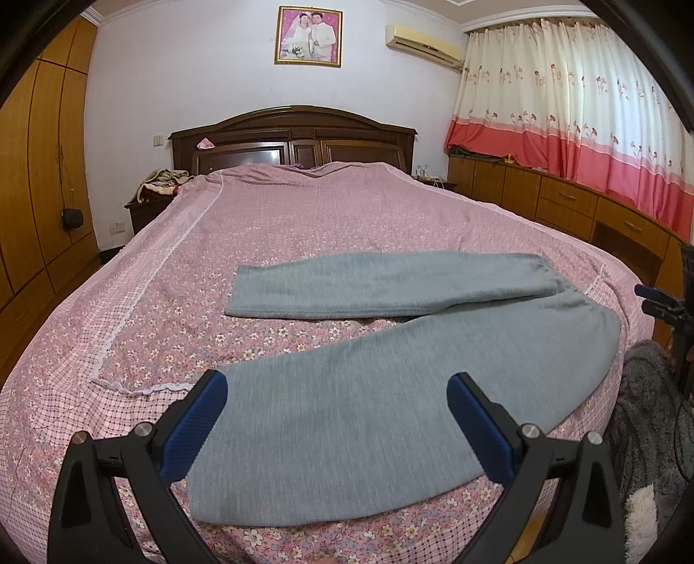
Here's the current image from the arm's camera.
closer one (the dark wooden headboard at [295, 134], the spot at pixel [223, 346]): The spot at pixel [223, 346]
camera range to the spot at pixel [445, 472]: 5.6 in
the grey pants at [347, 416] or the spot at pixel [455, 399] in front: The spot at pixel [455, 399]
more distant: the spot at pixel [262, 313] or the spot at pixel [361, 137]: The spot at pixel [361, 137]
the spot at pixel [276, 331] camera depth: 11.5 in
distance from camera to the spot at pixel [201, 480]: 5.1 in
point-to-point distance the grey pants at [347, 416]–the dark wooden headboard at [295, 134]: 84.4 in
